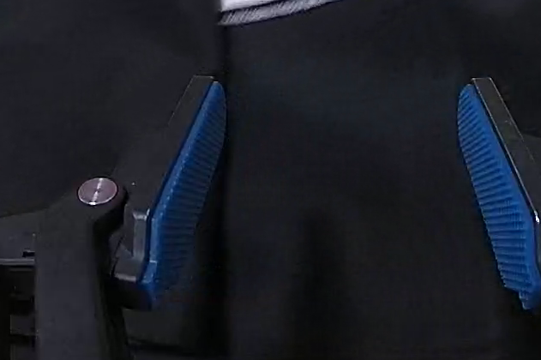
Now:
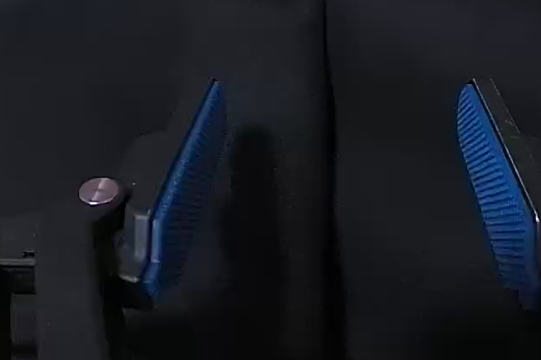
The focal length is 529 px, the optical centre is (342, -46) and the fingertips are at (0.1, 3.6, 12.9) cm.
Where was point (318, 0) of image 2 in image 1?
[224, 60]
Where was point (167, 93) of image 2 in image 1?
[107, 123]
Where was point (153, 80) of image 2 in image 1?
[96, 113]
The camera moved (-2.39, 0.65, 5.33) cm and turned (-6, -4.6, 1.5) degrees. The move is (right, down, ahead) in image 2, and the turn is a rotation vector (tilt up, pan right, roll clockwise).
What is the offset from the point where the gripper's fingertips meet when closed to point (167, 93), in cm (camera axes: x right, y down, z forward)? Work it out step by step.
Match in image 1: (107, 123)
Lens distortion: too large to triangulate
Depth by eye: about 15.6 cm
Right of the camera: about -5.5 cm
Down from the camera: about 4.3 cm
From the fingertips = (right, down, depth) - fingertips = (-5.5, 4.3, 15.6) - (0.1, 3.6, 12.9) = (-5.6, 0.7, 2.7) cm
Would closing now pinch that exact spot? no
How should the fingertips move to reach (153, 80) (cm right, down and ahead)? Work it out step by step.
Match in image 1: (96, 113)
Lens distortion: too large to triangulate
Depth by eye: about 16.0 cm
Right of the camera: about -6.1 cm
Down from the camera: about 4.1 cm
From the fingertips = (right, down, depth) - fingertips = (-6.1, 4.1, 16.0) - (0.1, 3.6, 12.9) = (-6.2, 0.5, 3.1) cm
Would closing now pinch that exact spot? no
